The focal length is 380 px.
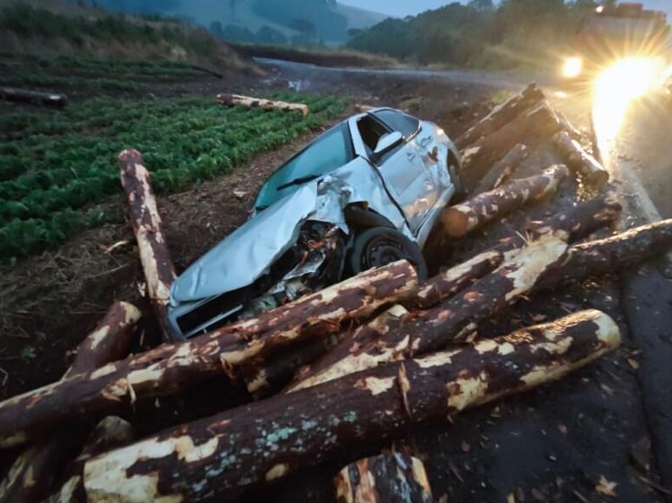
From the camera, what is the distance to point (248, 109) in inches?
481

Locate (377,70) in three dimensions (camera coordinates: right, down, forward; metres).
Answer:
(2.91, -13.10, 26.64)

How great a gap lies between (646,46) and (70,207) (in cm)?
1984

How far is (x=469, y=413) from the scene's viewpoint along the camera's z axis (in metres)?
2.54

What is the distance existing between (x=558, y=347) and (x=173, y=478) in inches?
92.2

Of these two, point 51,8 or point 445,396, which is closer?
point 445,396

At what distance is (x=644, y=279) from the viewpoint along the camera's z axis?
3.77m

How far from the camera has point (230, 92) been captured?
17032mm

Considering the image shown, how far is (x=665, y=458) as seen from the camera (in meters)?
2.33

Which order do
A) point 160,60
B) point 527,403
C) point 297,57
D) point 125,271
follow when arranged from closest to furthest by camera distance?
point 527,403 → point 125,271 → point 160,60 → point 297,57

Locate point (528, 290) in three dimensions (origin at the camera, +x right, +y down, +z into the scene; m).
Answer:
(1.49, 0.29, 3.12)

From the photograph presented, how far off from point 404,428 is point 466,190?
15.2ft

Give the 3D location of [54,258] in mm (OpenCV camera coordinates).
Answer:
(-3122, 77, 3940)

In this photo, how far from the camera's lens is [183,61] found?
72.9 feet

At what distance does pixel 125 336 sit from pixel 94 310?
88 centimetres

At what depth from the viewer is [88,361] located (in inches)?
102

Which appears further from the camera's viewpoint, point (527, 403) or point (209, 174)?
point (209, 174)

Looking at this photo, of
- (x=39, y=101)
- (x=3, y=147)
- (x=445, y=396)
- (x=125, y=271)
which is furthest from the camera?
(x=39, y=101)

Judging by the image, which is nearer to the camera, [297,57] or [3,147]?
[3,147]

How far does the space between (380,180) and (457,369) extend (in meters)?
2.16

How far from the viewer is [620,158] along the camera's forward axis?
6678mm

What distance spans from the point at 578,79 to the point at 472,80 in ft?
13.8

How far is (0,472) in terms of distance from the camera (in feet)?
7.24
